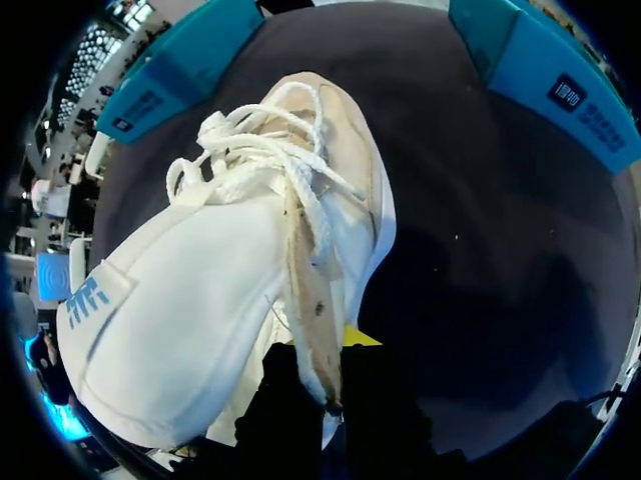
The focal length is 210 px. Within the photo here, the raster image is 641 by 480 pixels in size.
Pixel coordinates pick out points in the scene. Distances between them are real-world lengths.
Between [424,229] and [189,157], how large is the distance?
30.5cm

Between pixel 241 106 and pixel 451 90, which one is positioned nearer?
pixel 451 90

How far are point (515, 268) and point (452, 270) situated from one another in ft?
0.236

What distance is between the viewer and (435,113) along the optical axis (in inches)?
6.65

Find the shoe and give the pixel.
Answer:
(221, 290)

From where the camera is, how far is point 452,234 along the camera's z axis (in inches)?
6.26

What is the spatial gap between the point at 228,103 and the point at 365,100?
19.4cm

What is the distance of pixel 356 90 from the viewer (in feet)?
0.614

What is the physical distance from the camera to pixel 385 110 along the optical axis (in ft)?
0.588

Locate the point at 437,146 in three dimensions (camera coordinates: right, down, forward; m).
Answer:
(0.097, -0.094, 0.167)

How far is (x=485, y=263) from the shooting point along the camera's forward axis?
0.494ft

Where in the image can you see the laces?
(265, 165)

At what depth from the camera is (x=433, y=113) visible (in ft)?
0.556

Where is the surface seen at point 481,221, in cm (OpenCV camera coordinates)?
(13.0, -2.2, 15.4)

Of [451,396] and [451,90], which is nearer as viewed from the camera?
[451,396]

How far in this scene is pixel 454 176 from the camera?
0.162 m

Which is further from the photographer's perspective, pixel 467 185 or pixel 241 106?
pixel 241 106

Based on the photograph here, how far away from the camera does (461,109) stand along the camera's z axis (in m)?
0.164
